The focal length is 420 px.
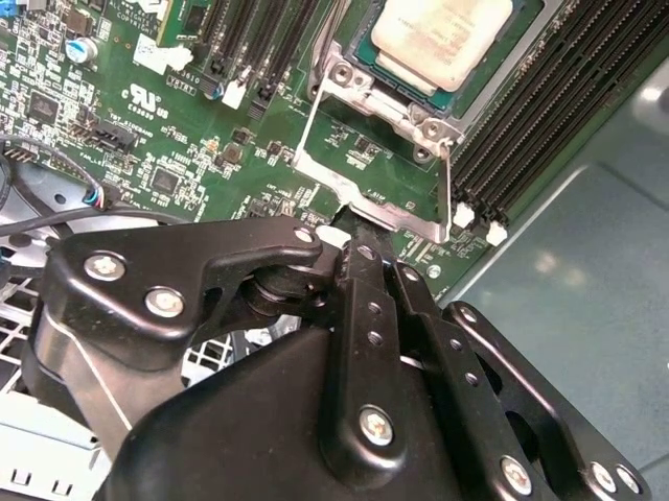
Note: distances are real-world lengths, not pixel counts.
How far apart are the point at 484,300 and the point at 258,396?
172mm

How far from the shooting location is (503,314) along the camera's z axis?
19.6 cm

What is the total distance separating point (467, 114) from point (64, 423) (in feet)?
0.73

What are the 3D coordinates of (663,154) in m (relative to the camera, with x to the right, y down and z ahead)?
(0.125, -0.035, 0.155)

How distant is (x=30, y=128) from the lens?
0.614 ft

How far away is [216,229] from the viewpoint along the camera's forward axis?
97 millimetres

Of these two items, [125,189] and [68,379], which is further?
[125,189]

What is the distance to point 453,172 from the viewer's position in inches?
7.70

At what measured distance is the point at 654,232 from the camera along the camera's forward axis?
0.14 meters

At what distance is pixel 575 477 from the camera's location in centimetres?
7.8

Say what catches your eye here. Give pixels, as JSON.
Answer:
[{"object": "cpu cover", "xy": [391, 211]}]

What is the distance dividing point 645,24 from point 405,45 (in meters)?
0.10

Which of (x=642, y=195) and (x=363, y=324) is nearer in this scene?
(x=363, y=324)

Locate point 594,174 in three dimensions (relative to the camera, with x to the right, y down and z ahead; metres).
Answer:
(0.115, -0.033, 0.181)

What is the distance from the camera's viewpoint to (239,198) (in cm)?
20.6

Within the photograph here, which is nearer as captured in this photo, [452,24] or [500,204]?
[452,24]

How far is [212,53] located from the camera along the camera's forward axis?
0.541 ft

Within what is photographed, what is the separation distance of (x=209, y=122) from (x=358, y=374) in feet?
0.49
